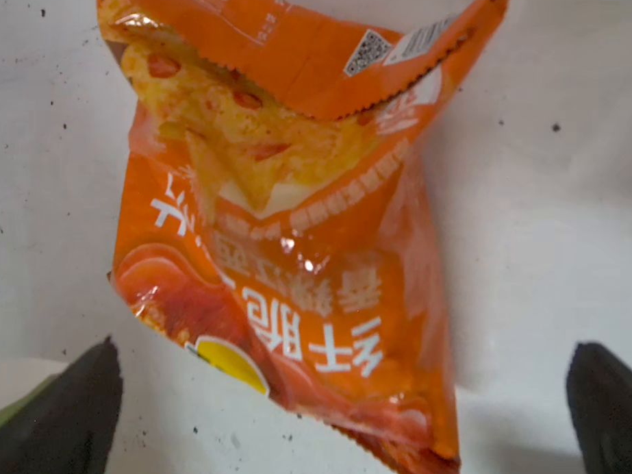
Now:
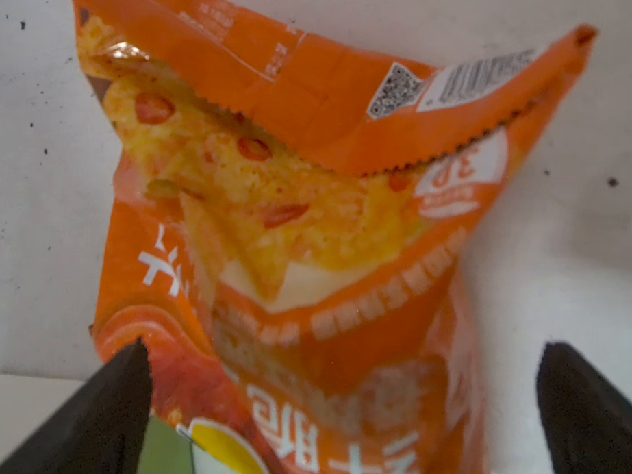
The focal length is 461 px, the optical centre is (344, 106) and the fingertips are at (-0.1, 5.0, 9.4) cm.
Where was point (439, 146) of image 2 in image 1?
[395, 87]
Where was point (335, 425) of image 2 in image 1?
[312, 307]
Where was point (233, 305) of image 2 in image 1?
[229, 214]
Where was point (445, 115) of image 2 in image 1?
[404, 65]
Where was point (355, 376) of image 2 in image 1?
[325, 261]
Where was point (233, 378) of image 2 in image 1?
[231, 285]
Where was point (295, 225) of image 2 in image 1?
[280, 156]
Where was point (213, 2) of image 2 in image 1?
out of view
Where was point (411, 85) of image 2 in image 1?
[382, 49]
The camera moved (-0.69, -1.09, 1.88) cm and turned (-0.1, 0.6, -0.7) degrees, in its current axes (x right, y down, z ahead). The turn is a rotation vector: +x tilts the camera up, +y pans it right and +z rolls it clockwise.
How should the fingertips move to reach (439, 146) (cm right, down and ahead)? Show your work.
Same point in image 1: (395, 87)
Lens distortion: small
With the camera's turn undone = (395, 87) rotated by (0.1, -0.6, 0.7) degrees = (390, 87)
Parallax in y = 87 - 146 = -59 px
Pixels from centre = 87 - 106 = -19 px
Depth = (focal length · move down - pixels from centre · move ahead) / parallax = (461 · (-1.09) - (-19) · 1.88) / (-59) = (-502.49 - (-35.72)) / (-59) = -466.77 / (-59) = 7.9 cm
Right of the camera = (x - centre x) · depth / focal length = (439 - 344) · 7.9 / 461 = 1.6 cm
Down from the camera = (y - centre y) · depth / focal length = (146 - 106) · 7.9 / 461 = 0.7 cm
From the fingertips = (right, down, depth) - fingertips = (1.6, 0.7, 7.9) - (-0.1, 5.0, 9.4) = (1.7, -4.3, -1.5) cm
Would closing now pinch that exact spot? no
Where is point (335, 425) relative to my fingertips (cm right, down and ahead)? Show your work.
Same point in image 1: (312, 307)
Lens distortion: small
With the camera's turn undone = (312, 307) rotated by (0.1, -0.6, 0.7) degrees = (305, 306)
Parallax in y = 306 - 425 = -119 px
Pixels from centre = 306 - 106 = 200 px
Depth = (focal length · move down - pixels from centre · move ahead) / parallax = (461 · (-1.09) - 200 · 1.88) / (-119) = (-502.49 - 376) / (-119) = -878.49 / (-119) = 7.4 cm
Right of the camera ≈ -0.1 cm
Down from the camera ≈ 4.8 cm
From the fingertips = (right, down, depth) - fingertips = (-0.1, 4.8, 7.4) - (-0.1, 5.0, 9.4) = (0.0, -0.2, -2.0) cm
Would closing now pinch that exact spot? maybe
